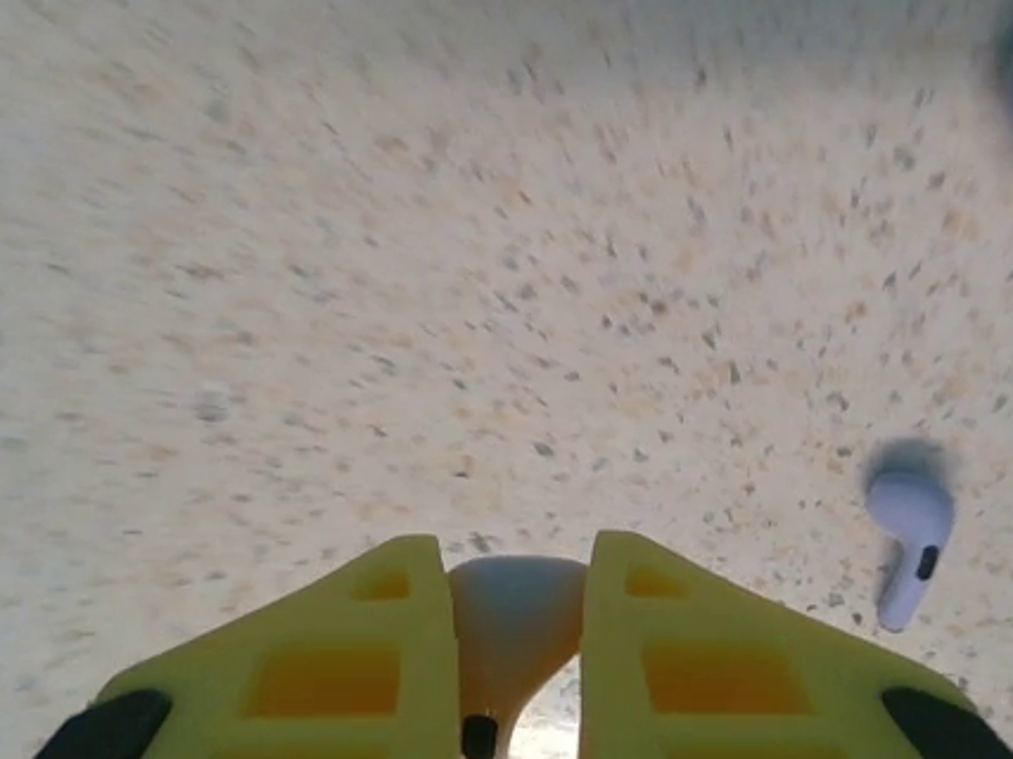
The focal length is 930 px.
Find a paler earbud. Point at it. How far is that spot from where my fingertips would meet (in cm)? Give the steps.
Where the fingertips would meet: pixel (520, 591), depth ≈ 9.3 cm
Paler earbud: pixel (912, 504), depth ≈ 18.1 cm
Forward = object depth - fingertip depth = 18.1 - 9.3 = 8.8 cm
Right of the fingertips ≈ 7.8 cm
Down from the fingertips ≈ 1.6 cm
Distance = √(forward² + right² + down²) = √(8.8² + 7.8² + 1.6²) = 11.9 cm
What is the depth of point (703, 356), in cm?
19.9
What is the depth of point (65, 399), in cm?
23.2
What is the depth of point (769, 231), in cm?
19.6
